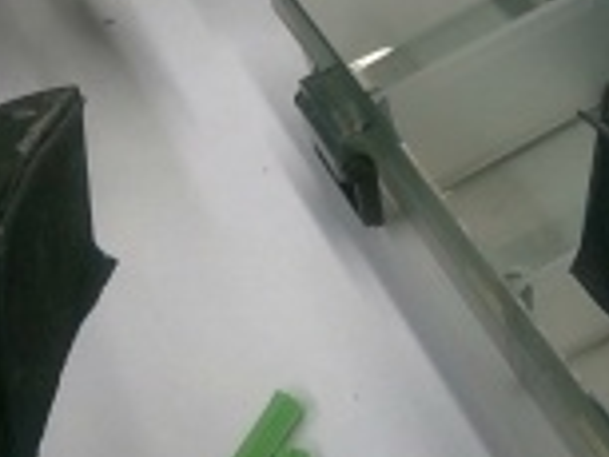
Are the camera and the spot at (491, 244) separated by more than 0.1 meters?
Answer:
Yep.
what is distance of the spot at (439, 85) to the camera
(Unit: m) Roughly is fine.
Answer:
0.17 meters.
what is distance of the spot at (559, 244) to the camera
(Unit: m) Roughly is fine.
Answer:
0.19 meters.
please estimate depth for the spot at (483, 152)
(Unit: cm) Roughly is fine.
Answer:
20 centimeters.
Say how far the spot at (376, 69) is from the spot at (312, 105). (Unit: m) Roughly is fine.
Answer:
0.05 meters.
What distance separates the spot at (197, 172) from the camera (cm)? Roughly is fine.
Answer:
22 centimeters.
